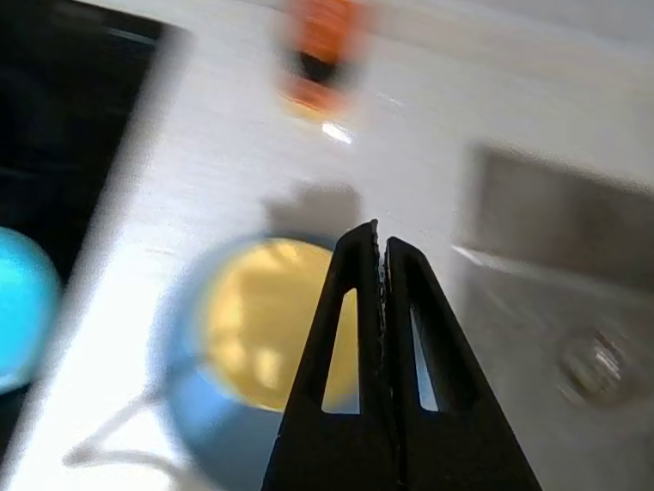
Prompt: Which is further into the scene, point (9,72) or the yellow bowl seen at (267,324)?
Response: point (9,72)

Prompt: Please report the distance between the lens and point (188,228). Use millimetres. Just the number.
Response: 445

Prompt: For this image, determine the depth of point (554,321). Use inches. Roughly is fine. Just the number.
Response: 18

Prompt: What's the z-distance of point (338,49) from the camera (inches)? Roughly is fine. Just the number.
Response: 16

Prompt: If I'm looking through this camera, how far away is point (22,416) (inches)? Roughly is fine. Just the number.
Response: 15

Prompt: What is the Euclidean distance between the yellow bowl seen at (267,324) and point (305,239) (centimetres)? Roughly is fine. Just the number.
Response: 8

